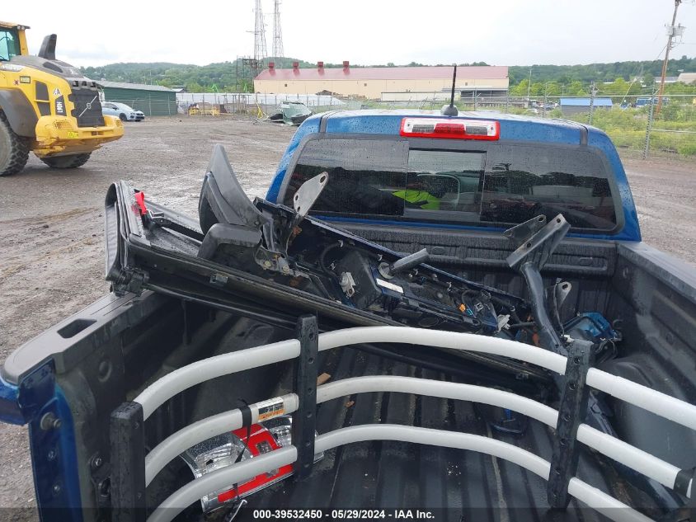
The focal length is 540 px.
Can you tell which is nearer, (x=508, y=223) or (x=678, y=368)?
(x=678, y=368)

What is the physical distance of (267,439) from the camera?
82.7 inches

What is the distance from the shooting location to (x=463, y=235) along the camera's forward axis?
3102mm

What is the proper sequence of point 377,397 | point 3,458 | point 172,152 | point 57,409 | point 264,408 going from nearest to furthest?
1. point 57,409
2. point 264,408
3. point 377,397
4. point 3,458
5. point 172,152

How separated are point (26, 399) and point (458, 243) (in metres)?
2.33

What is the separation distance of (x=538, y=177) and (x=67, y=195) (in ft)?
36.8

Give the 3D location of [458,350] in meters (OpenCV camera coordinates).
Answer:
(0.48, 0.39, 2.33)

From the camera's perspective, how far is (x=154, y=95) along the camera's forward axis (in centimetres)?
4742

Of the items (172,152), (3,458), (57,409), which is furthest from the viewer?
(172,152)

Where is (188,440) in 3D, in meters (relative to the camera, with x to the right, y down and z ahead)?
(-0.51, 0.58, 1.73)

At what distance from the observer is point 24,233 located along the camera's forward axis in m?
8.71

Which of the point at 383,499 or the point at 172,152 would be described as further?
the point at 172,152

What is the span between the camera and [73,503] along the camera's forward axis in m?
1.49

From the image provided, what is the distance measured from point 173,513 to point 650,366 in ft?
6.86

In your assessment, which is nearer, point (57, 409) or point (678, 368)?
point (57, 409)

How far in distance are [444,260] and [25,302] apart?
4947 mm

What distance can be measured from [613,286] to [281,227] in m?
1.90

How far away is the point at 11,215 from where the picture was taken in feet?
32.2

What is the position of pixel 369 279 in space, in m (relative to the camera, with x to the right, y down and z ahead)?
(0.10, 0.09, 2.58)

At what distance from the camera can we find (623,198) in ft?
9.94

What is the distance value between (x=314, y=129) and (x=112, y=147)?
19.4m

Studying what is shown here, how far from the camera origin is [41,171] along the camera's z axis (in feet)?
45.7

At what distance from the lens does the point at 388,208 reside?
3258 mm
